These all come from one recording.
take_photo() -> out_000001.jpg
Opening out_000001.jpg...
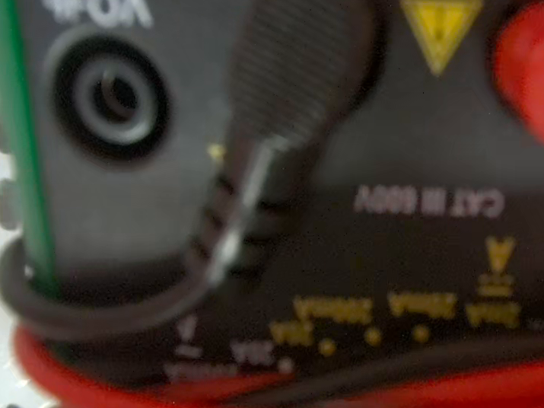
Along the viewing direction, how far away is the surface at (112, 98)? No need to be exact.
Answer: 6 centimeters
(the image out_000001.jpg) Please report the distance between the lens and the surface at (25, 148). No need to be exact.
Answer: 6 centimeters
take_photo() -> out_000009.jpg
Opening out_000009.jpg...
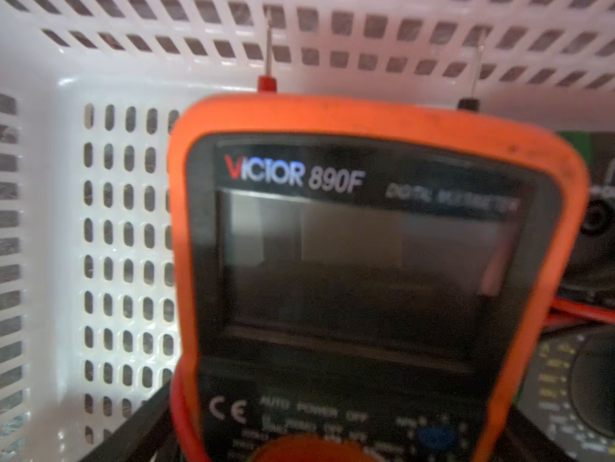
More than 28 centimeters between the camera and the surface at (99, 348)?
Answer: no
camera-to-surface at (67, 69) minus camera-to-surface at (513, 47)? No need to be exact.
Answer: 4 centimeters
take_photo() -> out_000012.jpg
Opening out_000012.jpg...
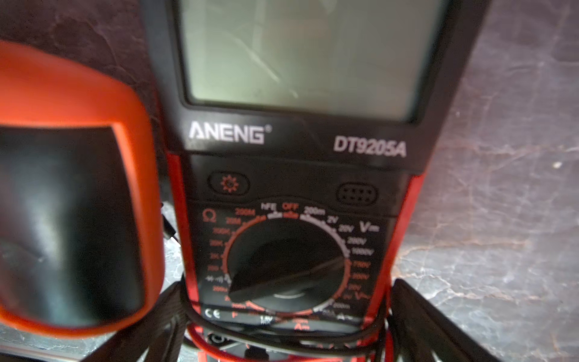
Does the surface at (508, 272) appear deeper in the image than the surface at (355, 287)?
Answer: yes
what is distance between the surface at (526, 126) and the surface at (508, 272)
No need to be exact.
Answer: 8 centimeters
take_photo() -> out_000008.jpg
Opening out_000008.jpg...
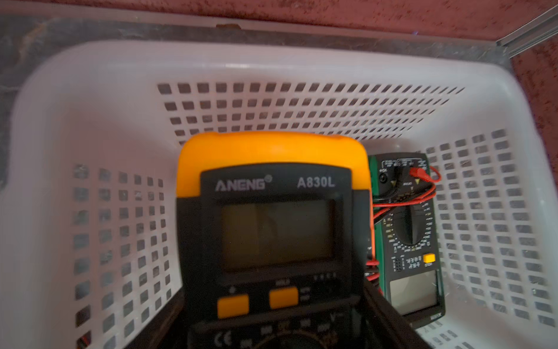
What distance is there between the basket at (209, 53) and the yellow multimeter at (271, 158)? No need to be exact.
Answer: 7 centimeters
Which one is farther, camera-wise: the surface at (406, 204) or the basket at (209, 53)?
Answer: the surface at (406, 204)
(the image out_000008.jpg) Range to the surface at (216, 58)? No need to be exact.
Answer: 11 centimeters
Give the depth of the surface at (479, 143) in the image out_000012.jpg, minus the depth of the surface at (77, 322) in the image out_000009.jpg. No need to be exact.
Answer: -5 centimeters
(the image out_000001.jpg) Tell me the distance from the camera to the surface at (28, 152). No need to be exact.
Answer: 6 centimeters
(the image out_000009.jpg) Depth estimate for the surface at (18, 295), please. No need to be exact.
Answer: 12 centimeters
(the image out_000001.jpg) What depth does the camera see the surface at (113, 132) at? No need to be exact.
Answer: 6 centimeters
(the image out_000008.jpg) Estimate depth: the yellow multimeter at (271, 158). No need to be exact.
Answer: 7 centimeters
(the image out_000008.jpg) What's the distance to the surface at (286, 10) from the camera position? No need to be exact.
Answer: 25 centimeters
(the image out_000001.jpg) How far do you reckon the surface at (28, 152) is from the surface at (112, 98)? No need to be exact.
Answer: 1 centimeter
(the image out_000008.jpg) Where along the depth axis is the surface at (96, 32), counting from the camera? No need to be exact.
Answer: 19 centimeters
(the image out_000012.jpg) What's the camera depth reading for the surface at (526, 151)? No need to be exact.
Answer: 8 centimeters
